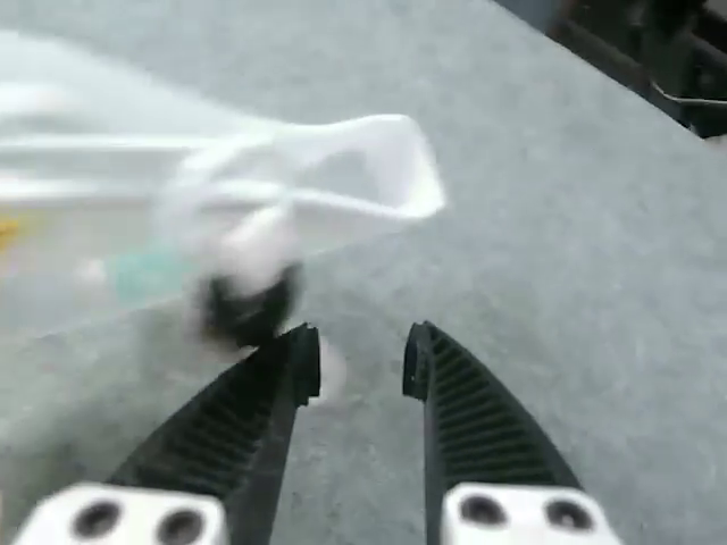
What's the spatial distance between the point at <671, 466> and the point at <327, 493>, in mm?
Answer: Around 220 mm
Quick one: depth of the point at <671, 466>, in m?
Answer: Around 0.330 m
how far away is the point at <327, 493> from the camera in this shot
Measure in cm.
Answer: Around 29.7 cm
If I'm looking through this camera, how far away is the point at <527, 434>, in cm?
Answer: Around 9.2 cm
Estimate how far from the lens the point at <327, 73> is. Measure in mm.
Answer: Around 396 mm
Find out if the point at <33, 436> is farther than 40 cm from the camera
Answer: No
